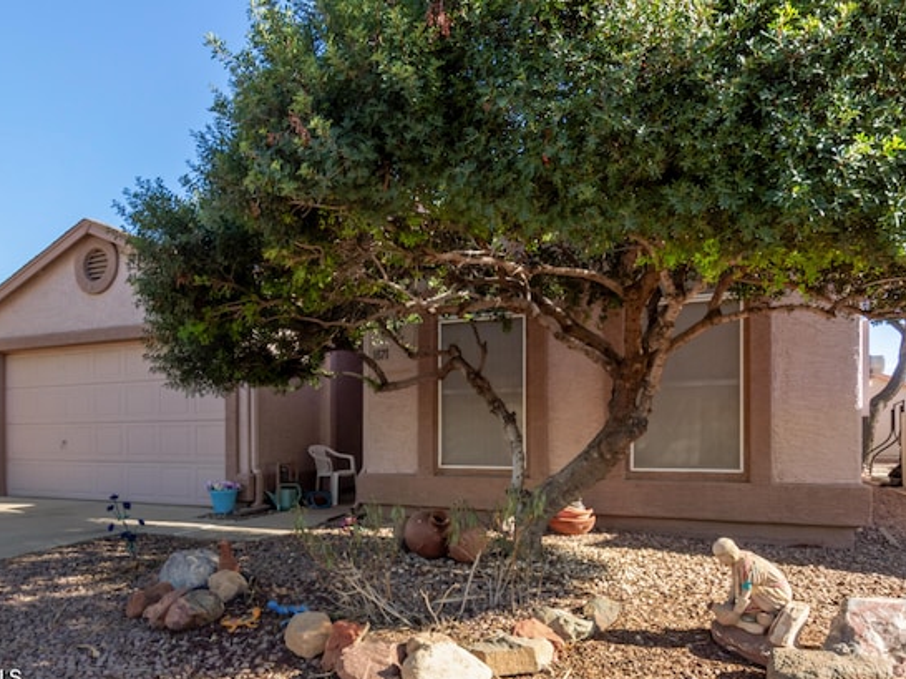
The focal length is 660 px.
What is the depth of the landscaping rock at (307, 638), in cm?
390.8
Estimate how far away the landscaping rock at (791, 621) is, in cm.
360.3
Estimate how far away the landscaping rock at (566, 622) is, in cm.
405.5
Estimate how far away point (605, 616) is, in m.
4.227
